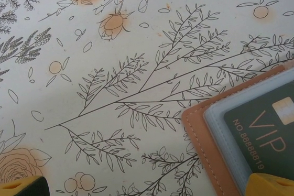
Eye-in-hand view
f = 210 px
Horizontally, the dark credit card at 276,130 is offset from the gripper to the right.
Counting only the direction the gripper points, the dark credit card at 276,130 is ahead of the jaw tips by 1.1 cm.
